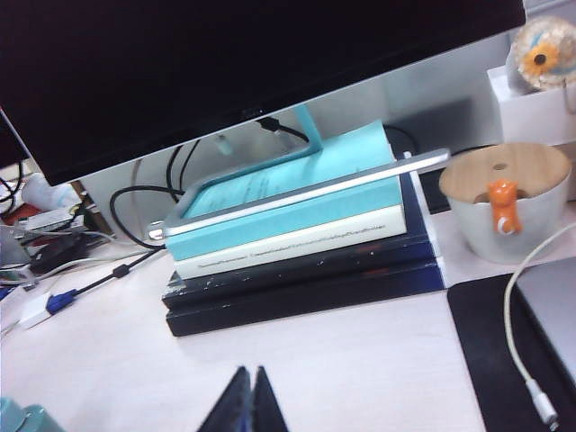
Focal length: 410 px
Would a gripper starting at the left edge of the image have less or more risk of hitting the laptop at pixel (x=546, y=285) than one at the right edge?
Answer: less
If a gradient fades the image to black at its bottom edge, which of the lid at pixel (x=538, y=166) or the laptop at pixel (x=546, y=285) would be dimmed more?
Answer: the laptop
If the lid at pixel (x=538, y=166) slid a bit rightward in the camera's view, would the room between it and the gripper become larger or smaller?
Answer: larger
